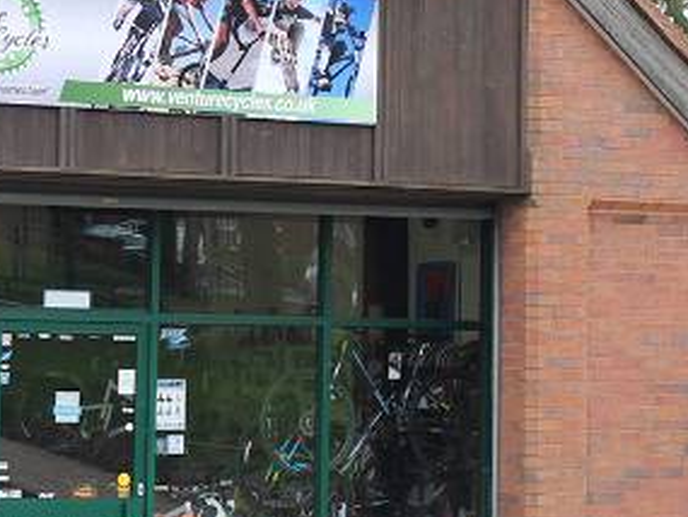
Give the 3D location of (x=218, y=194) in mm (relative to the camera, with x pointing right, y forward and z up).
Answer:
(-754, 13271, 385)

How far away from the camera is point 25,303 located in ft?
42.4

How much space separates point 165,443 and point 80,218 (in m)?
1.48

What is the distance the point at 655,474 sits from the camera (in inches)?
555

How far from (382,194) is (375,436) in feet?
5.40

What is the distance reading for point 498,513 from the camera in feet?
45.8

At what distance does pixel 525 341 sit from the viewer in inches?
538

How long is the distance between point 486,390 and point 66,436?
2.80 m

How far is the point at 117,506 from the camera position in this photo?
13173 mm

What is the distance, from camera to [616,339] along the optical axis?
14.0m

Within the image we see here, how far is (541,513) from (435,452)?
3.19ft

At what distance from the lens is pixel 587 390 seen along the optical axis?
13.8m

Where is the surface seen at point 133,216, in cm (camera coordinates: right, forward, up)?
(-127, 1328, 26)

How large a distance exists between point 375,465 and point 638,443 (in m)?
1.65

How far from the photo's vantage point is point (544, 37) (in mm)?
13679

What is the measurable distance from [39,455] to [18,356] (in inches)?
23.6

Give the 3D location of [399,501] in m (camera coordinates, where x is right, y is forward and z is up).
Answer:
(0.35, 14.20, -1.55)

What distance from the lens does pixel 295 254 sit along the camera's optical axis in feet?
45.5
